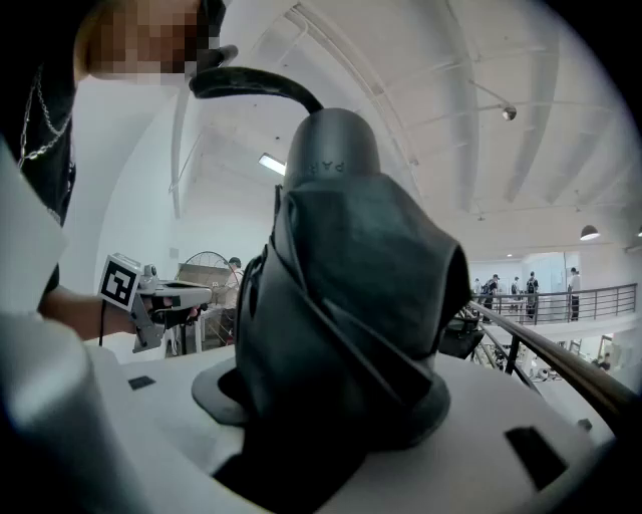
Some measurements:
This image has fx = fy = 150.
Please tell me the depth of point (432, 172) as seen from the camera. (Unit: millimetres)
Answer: 2330 millimetres
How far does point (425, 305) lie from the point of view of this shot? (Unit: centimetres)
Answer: 7.1 centimetres
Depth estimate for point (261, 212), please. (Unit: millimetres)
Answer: 2848 millimetres
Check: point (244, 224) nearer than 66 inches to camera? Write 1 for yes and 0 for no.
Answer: 0
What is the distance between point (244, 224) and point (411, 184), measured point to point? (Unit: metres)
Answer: 3.415 metres
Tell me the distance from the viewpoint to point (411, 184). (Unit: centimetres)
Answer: 264.0 centimetres
